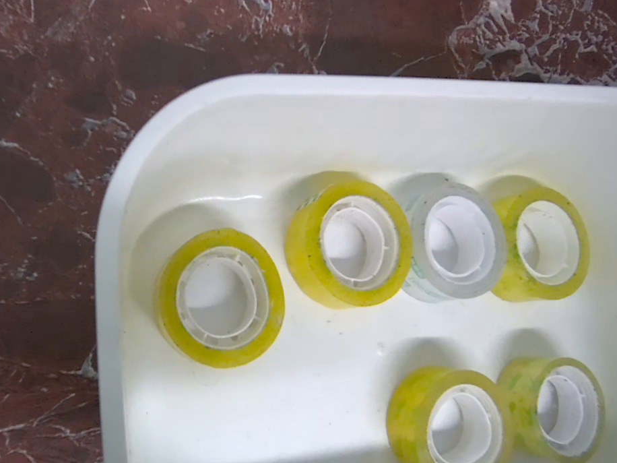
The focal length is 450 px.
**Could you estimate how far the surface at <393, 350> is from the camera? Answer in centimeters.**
21.6cm.

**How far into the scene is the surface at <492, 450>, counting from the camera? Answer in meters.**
0.210m.

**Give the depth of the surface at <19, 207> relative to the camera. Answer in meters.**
0.152m.

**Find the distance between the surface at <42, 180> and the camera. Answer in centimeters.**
15.8cm.

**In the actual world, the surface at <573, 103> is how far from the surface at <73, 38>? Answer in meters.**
0.186m.

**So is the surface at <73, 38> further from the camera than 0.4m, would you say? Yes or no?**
No.

